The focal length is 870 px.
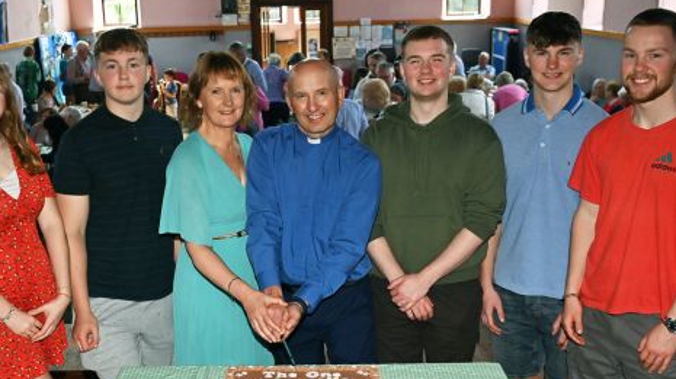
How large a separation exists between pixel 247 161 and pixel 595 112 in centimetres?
118

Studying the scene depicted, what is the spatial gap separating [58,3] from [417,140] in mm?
14510

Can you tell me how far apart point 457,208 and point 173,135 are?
3.23 ft

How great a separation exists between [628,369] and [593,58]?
10868 mm

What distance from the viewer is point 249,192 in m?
2.76

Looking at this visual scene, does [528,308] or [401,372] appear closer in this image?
[401,372]

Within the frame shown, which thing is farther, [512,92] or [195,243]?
[512,92]

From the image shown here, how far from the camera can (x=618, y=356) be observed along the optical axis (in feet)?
8.83

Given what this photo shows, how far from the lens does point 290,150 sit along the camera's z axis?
2.76m

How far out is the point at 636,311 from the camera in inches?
103

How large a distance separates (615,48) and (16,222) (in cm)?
1067

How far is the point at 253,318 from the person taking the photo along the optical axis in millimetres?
2579

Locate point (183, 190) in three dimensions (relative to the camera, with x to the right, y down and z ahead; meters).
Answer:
(-0.48, 0.00, 2.71)

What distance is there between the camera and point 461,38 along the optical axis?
55.7 feet

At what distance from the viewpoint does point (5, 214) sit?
2.47 meters

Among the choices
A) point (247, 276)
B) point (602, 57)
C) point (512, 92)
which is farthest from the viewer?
point (602, 57)

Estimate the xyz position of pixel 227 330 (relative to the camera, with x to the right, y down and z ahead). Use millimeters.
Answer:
(-363, 463, 2821)

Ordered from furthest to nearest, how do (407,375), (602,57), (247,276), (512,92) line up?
1. (602,57)
2. (512,92)
3. (247,276)
4. (407,375)

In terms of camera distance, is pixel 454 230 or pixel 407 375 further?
pixel 454 230

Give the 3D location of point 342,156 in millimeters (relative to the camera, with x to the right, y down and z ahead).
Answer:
(13, -105, 2753)

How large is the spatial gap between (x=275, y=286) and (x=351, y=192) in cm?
38

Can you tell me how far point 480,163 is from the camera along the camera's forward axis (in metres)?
2.84

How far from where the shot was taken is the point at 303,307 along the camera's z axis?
2.61m
